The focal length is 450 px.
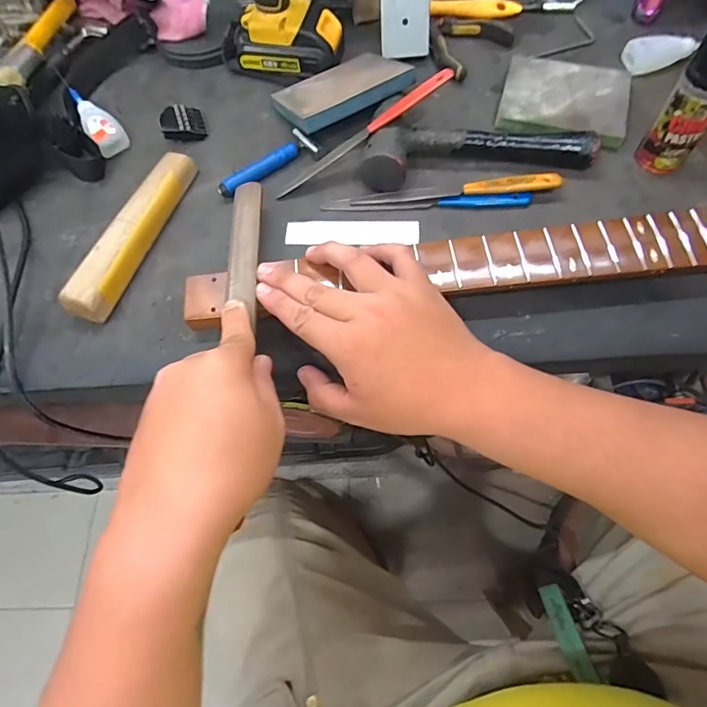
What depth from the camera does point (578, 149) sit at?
0.40 m

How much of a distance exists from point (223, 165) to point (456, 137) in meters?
0.23

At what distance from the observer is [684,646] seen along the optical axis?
39.9 cm

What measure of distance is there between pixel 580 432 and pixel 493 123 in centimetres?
32.7

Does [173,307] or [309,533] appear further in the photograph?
[309,533]

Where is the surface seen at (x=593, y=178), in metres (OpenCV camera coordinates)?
(0.225, -0.164, 0.421)

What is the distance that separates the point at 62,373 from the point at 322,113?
32.2 cm

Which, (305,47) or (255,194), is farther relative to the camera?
(305,47)

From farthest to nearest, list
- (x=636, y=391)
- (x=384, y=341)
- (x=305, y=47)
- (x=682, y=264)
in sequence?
(x=636, y=391), (x=305, y=47), (x=682, y=264), (x=384, y=341)

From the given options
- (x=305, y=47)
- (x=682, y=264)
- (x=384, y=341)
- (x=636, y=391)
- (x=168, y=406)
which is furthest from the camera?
(x=636, y=391)

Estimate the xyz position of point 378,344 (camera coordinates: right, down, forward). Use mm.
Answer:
(17, -6, 302)

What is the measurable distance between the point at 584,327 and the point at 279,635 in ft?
1.26

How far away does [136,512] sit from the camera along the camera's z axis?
8.70 inches

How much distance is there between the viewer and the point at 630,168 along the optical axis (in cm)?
42.1

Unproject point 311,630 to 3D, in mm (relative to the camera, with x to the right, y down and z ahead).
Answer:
(-40, 262, 424)

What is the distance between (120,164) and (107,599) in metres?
0.42

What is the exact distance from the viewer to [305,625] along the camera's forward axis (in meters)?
0.42

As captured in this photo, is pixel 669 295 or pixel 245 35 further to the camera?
pixel 245 35

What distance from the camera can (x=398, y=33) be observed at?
0.47 metres

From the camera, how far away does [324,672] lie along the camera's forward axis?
0.41 meters

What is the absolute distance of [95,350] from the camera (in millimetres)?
372

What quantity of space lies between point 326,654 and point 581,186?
49.4cm

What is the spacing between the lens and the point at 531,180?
399 millimetres
